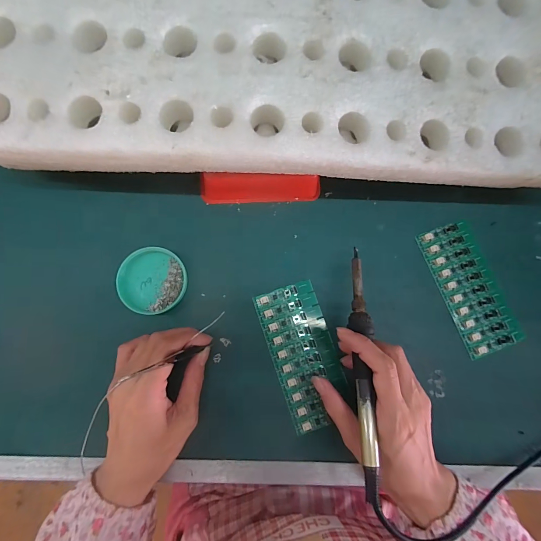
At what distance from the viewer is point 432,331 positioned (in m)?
0.33

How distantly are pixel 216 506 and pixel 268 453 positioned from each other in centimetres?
17.6

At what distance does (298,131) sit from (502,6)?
21.7cm

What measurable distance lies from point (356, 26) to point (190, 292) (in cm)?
27.8

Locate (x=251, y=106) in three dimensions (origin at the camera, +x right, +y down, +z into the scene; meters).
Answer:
(-0.015, -0.127, 0.238)

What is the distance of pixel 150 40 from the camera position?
0.24m

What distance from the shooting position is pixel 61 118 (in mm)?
233

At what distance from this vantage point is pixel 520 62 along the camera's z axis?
0.27 meters

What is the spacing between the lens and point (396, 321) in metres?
0.33

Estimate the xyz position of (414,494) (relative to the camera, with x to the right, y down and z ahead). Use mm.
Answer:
(113, 177, 248)

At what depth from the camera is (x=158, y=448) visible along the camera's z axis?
0.24 m

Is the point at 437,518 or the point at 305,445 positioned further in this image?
the point at 305,445

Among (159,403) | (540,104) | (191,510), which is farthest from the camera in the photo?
(191,510)

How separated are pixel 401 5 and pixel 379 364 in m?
0.29

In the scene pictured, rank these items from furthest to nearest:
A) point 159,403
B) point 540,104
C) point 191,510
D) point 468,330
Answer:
point 191,510 > point 468,330 > point 540,104 > point 159,403

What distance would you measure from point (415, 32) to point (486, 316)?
275 mm

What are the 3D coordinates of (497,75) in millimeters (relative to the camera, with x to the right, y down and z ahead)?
(195, -167, 264)

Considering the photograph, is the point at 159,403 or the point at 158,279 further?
the point at 158,279

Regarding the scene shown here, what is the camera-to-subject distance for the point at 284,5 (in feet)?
0.80

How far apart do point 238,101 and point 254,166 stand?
0.05 metres

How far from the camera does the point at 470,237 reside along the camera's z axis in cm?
33.9

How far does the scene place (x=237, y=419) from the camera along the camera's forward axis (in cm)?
29.6

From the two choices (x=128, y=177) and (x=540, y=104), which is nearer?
(x=540, y=104)
